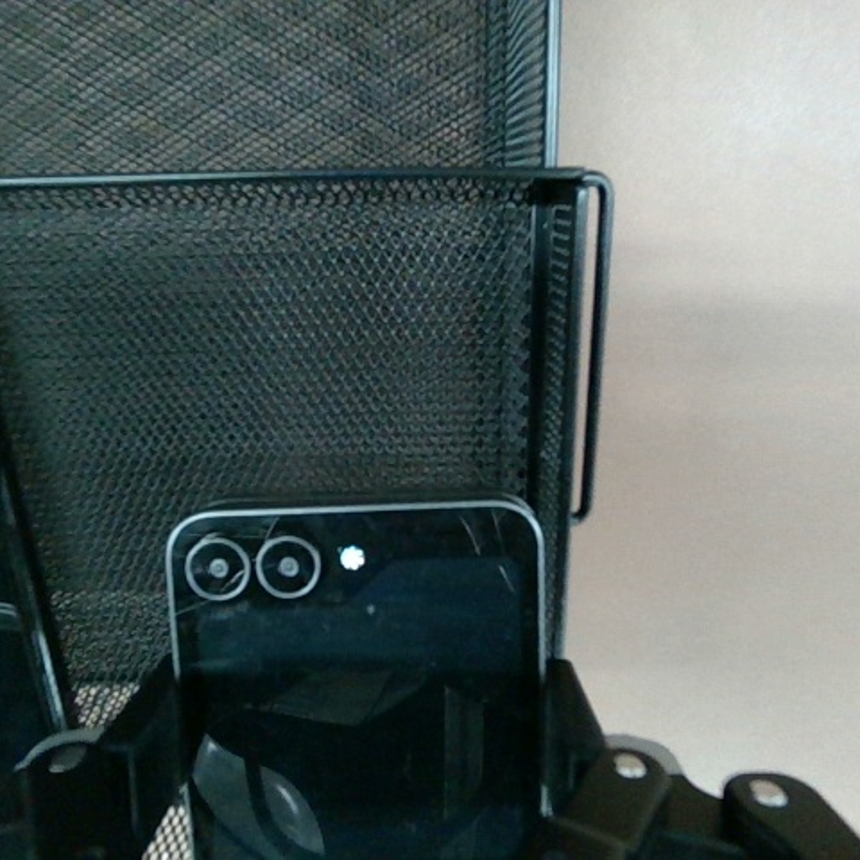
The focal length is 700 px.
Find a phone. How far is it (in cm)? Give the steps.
Position in the image: (357, 644)
Endpoints: (183, 689), (542, 677)
Size in pixels = √((542 − 183)² + (689 − 677)²) = 359 px
Physical size ≈ 7.4 cm
Distance = focal length × physical size / size in pixels = 700 × 7.4 / 359 = 14.4 cm
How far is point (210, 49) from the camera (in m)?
0.26
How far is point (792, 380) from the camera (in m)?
0.32
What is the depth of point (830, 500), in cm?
33.8
